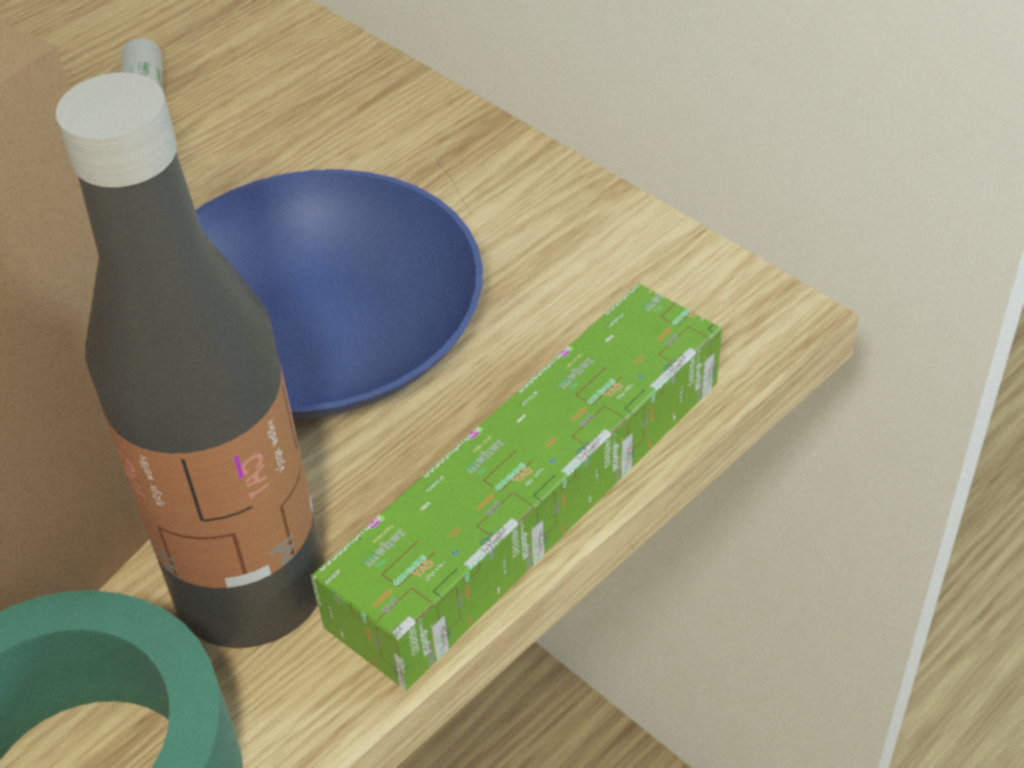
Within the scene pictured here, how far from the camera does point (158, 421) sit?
0.479 meters

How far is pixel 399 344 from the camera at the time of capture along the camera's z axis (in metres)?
0.674

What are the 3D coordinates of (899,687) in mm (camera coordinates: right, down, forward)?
(277, 217, 1091)

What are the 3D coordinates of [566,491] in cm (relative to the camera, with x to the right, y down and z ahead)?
(2.1, 4.1, 58.6)

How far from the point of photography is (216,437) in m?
0.489

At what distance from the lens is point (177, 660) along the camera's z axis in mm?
517

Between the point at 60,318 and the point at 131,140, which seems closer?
the point at 131,140

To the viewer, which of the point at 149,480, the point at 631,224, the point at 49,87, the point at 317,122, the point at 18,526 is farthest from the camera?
the point at 317,122

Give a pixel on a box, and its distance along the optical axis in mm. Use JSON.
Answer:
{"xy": [516, 485], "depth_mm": 577}

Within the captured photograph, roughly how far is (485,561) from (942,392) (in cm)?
41.7

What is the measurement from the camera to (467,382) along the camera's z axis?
0.662m

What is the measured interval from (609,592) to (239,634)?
0.801 m

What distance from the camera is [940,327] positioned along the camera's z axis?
2.795ft

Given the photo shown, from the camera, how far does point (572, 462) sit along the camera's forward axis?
0.583 metres

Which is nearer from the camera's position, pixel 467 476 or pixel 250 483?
pixel 250 483

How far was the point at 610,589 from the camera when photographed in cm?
133.8

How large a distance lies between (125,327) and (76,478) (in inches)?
4.54

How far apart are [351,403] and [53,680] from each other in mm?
155
